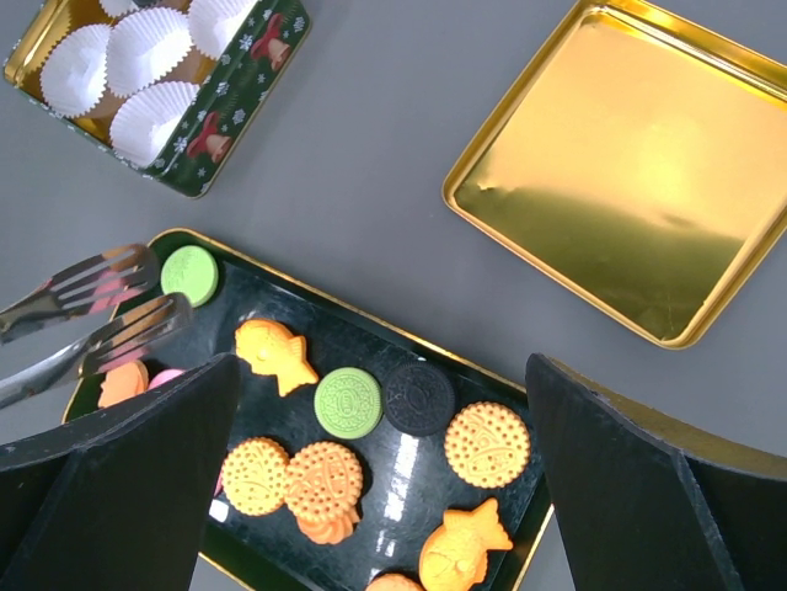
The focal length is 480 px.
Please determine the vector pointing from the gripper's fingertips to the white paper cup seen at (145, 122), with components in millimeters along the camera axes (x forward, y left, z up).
(198, 176, 149)
